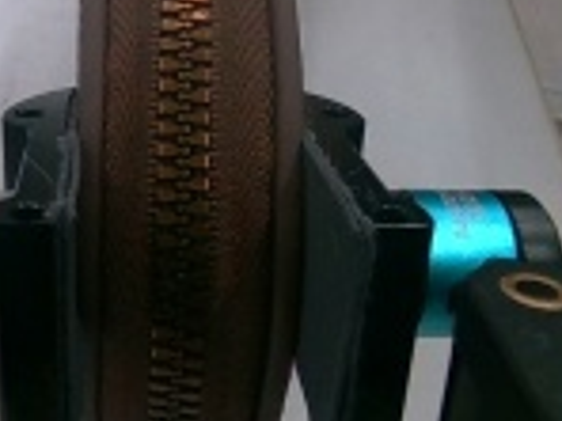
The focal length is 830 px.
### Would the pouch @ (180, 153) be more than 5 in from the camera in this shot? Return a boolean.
false

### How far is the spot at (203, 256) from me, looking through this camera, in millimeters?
approx. 90 mm

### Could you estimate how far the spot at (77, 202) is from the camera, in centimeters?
approx. 8.9 cm

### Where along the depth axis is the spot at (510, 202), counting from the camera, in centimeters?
approx. 9.4 cm

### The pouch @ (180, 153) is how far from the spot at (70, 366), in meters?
approx. 0.025 m

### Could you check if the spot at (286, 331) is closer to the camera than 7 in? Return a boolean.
true

